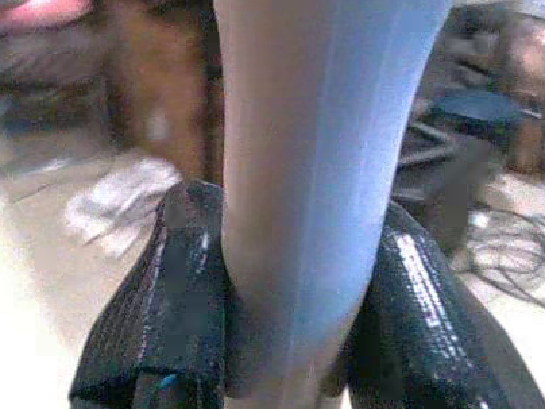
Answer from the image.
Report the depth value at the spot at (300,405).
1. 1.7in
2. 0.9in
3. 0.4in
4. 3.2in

4. 3.2in

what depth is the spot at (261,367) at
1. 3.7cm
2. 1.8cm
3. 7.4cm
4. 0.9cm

3. 7.4cm

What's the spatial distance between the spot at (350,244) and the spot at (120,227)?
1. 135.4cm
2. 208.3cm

1. 135.4cm

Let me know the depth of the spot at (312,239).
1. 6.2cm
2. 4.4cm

1. 6.2cm

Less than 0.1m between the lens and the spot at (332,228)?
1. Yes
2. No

1. Yes

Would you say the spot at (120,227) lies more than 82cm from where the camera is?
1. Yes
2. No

1. Yes

